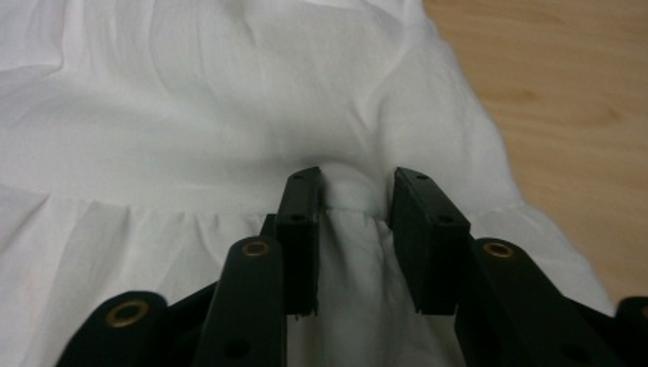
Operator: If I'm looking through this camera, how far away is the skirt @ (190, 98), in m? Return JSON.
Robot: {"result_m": 0.132}
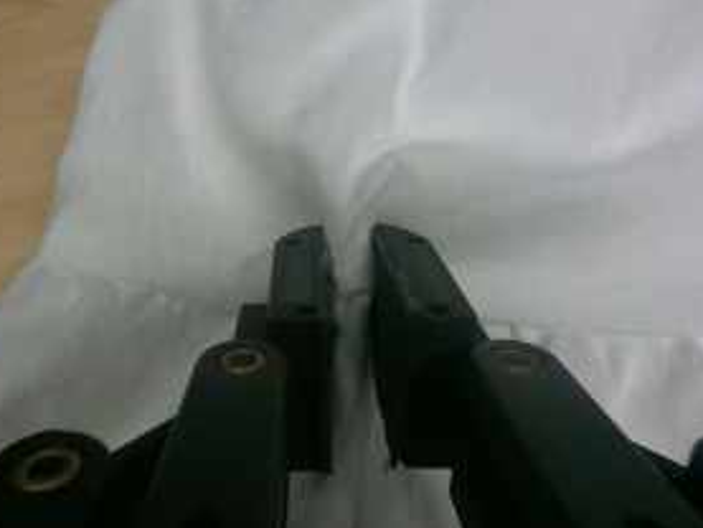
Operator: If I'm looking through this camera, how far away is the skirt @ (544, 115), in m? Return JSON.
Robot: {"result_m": 0.143}
